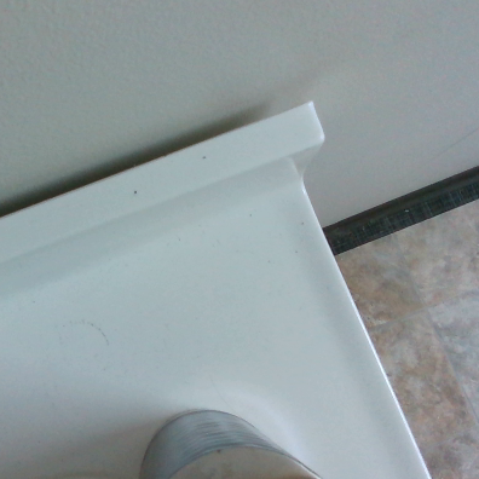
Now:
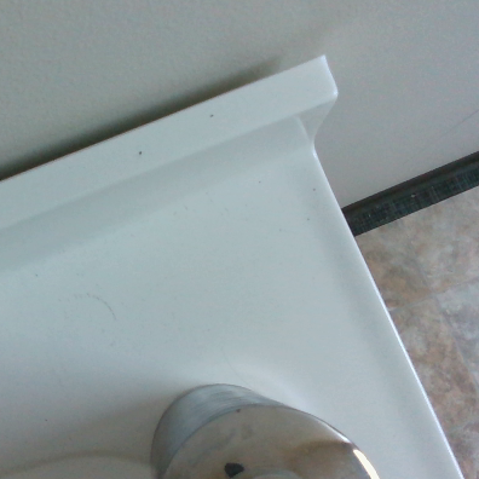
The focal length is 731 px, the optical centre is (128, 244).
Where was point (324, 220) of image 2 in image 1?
[311, 253]
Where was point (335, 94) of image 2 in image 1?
[322, 138]
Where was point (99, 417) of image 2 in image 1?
[91, 440]
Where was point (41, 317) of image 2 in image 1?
[37, 342]
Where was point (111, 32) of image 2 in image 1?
[108, 89]
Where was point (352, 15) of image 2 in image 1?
[339, 64]
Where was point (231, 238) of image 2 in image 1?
[221, 270]
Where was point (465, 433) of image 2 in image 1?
[454, 445]
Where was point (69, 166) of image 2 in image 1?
[66, 203]
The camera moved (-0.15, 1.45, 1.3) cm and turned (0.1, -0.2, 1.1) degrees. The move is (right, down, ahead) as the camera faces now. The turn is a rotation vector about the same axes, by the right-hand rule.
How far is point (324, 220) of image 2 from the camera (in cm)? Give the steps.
Same point in image 1: (311, 253)
Lens distortion: small
With the camera's turn undone = (311, 253) rotated by (-0.1, 0.2, -1.1) degrees = (314, 251)
Parallax in y = 251 − 220 = 31 px
Pixels from centre = 251 − 244 = 7 px
Depth = (focal length × move down − pixels from centre × move ahead) / parallax = (731 × 1.45 − 7 × 1.3) / 31 = (1059.95 − 9.1) / 31 = 1050.85 / 31 = 33.9 cm
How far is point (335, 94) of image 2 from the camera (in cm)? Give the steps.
Same point in image 1: (322, 138)
Lens distortion: small
With the camera's turn undone = (322, 138) rotated by (-0.1, 0.2, -1.1) degrees = (323, 135)
Parallax in y = 135 − 94 = 41 px
Pixels from centre = 135 − 244 = -109 px
Depth = (focal length × move down − pixels from centre × move ahead) / parallax = (731 × 1.45 − (-109) × 1.3) / 41 = (1059.95 − (-141.7)) / 41 = 1201.65 / 41 = 29.3 cm
